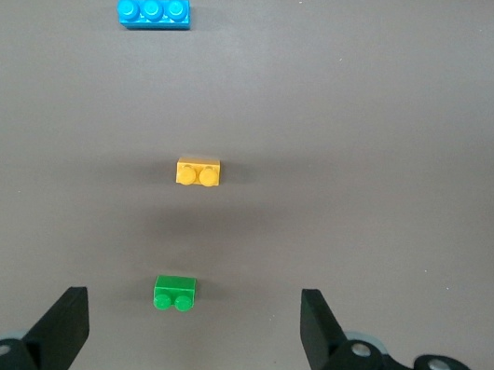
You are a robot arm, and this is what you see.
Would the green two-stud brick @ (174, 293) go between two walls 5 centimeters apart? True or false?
False
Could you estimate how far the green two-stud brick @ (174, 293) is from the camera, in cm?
The camera is 56.4 centimeters from the green two-stud brick @ (174, 293).
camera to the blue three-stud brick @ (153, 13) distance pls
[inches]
18.8 inches from the camera.
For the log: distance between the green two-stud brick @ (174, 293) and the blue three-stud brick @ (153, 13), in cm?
About 41.2 centimeters, straight-line.
